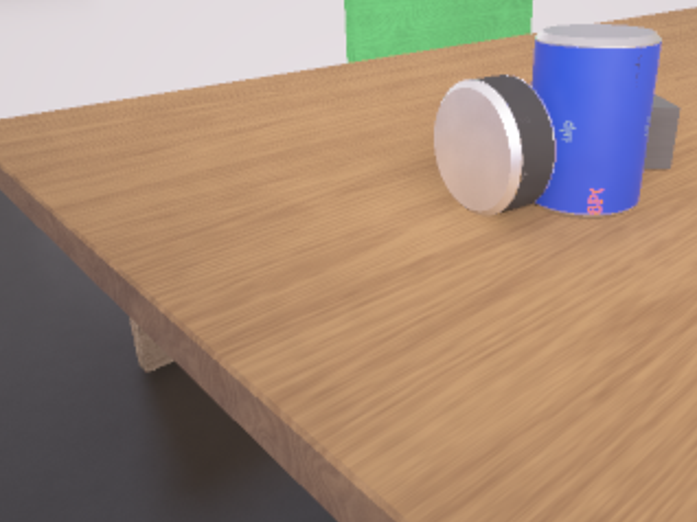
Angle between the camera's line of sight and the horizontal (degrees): 26
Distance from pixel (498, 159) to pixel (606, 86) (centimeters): 7
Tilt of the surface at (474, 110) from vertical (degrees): 0
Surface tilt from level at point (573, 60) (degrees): 90
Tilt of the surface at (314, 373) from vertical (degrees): 90
